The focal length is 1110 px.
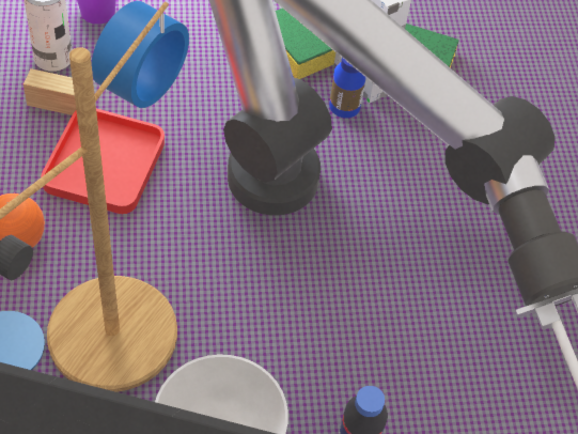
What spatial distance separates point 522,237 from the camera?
4.185 feet

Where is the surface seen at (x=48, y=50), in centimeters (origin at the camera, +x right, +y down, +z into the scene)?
(-32.4, -22.4, 151.3)

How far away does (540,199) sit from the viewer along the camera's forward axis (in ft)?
4.227

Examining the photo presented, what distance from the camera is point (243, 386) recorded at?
1.279 metres

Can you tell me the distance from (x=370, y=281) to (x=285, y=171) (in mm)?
174

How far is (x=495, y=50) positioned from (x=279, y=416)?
0.688 m

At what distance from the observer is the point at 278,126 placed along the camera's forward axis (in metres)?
1.338

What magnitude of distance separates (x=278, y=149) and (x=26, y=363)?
15.14 inches

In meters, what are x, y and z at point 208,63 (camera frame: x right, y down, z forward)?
(-0.114, -0.217, 1.583)

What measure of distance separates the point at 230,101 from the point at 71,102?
0.216m

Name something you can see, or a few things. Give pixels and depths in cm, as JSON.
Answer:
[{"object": "cap", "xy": [11, 257], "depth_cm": 96.4}, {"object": "bottle", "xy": [346, 90], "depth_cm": 149.6}]

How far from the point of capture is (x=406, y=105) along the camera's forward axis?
129.1 centimetres

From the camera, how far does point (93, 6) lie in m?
1.575

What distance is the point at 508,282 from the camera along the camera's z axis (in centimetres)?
140.9

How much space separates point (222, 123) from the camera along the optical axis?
4.996 feet
